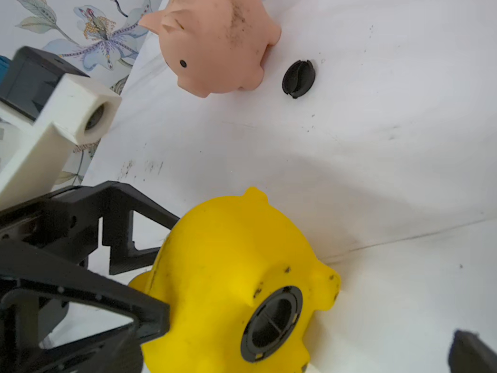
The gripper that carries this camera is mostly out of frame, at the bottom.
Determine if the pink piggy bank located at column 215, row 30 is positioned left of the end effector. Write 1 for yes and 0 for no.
1
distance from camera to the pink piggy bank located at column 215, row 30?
28.9 centimetres
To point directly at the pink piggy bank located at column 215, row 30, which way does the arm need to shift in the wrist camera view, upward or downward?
up
